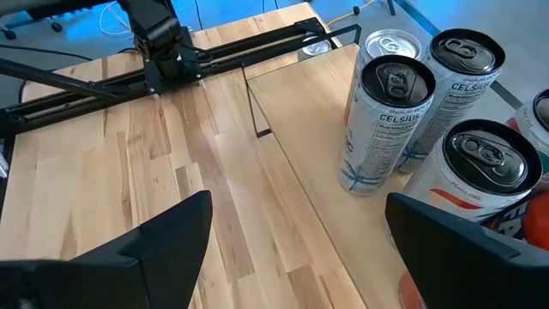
The span of the silver can at (395, 82) from edge to edge is 5.4cm.
Seen from the camera, the silver can at (395, 82) lies at a depth of 20.6cm.
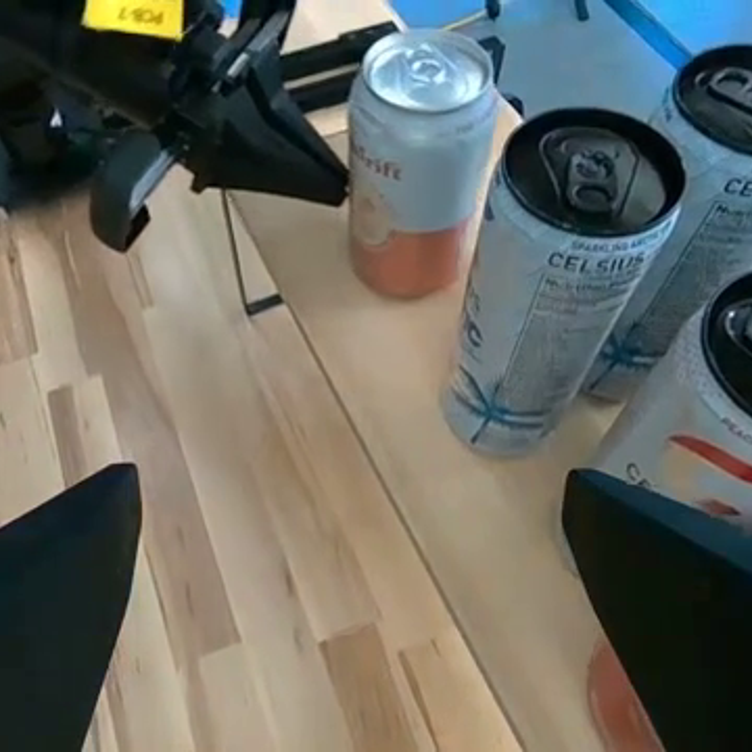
Seen from the camera, the silver can at (588, 180) lies at a depth of 20.3cm.
